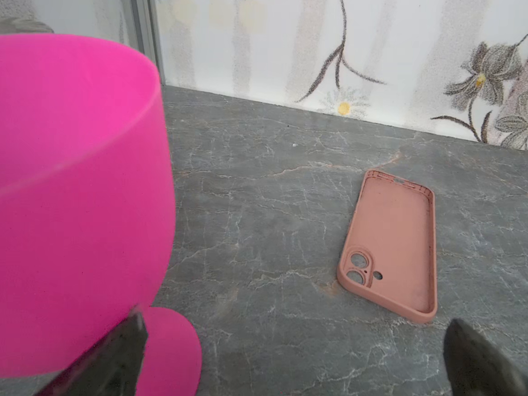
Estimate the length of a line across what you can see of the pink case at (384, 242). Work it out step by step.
Actual span ≈ 7.6 cm
Edges: (348, 232), (435, 257)
Span in pixels = √((435 - 348)² + (257 - 232)²) = 91 px
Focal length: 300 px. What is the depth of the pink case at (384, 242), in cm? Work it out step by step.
Distance from the camera = focal length × actual span / span in pixels = 300 × 7.6 / 91 = 25.1 cm
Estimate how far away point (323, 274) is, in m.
0.242
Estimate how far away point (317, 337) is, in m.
0.204
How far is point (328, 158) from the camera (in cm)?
36.6
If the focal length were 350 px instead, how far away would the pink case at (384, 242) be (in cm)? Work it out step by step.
Distance from the camera = focal length × actual span / span in pixels = 350 × 7.6 / 91 = 29.2 cm
